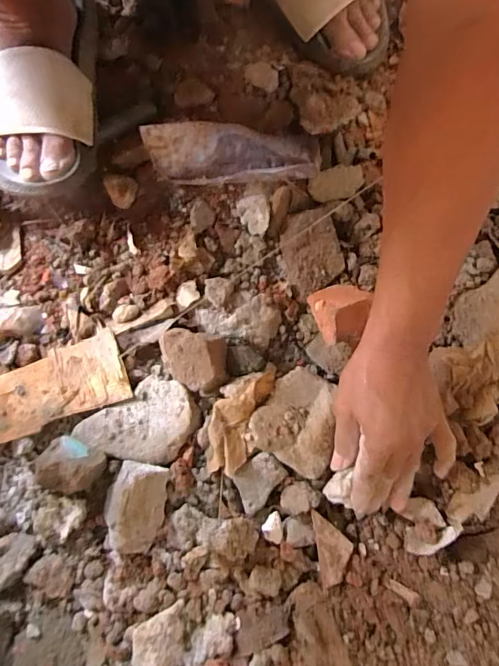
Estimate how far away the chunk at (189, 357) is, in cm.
41.8
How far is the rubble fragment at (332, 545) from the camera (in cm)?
38.6
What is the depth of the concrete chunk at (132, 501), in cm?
39.3
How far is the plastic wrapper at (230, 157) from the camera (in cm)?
44.7
